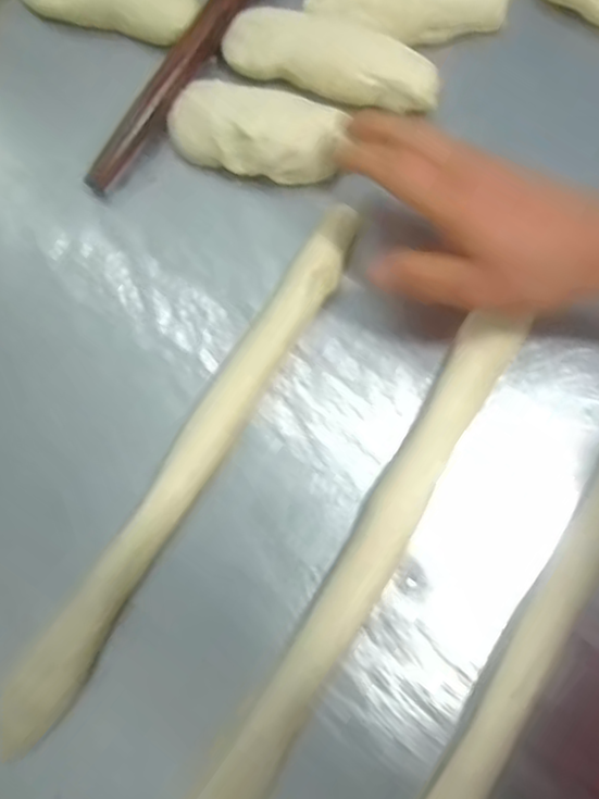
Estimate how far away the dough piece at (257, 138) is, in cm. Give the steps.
Opposite edges: (168, 114), (336, 151)
Actual size ≈ 10.9 cm
Apparent size = √((336 - 168)² + (151 - 114)²) = 172 px
Focal length ≈ 760 px
Depth = focal length · actual size / apparent size = 760 · 10.9 / 172 = 48.2 cm
